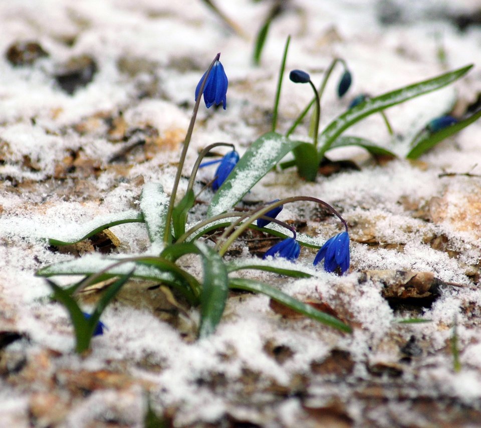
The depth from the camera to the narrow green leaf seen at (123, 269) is 0.22 metres.
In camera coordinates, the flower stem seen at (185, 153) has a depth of 0.24 metres.
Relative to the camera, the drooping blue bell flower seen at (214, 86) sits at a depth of 0.24 metres.
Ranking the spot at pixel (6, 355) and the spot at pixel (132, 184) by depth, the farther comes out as the spot at pixel (132, 184).
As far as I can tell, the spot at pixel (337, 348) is 0.22 metres from the camera.
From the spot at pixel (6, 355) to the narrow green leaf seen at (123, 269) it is 0.04 metres.
